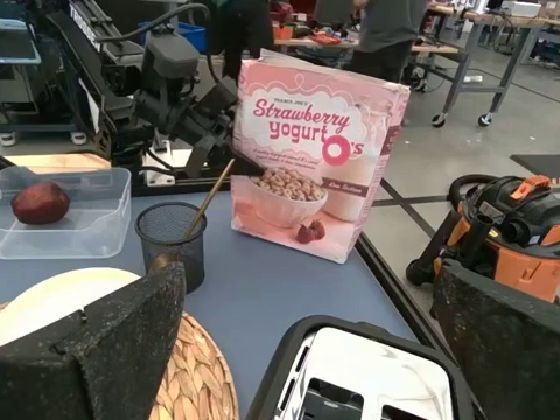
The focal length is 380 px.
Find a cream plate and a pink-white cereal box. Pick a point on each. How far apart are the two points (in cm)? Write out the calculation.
Cream plate: at (70, 291), depth ≈ 46.2 cm
Pink-white cereal box: at (319, 120), depth ≈ 47.4 cm
Difference in the image plane ≈ 37.5 cm
Depth difference = 47.4 - 46.2 = 1.2 cm
Distance = √(difference in the image plane² + depth difference²) = √(37.5² + 1.2²) = 37.5 cm
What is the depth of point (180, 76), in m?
0.472
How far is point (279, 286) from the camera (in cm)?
53.6
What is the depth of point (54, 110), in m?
2.494
